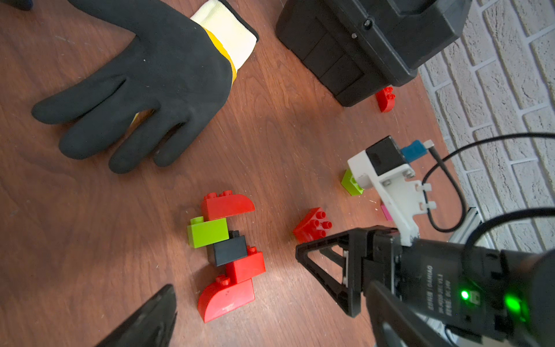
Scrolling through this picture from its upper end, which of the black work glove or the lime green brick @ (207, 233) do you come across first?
the black work glove
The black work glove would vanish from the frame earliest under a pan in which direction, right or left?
right
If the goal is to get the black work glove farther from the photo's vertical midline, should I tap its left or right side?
right
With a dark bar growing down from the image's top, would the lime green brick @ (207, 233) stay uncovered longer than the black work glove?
yes
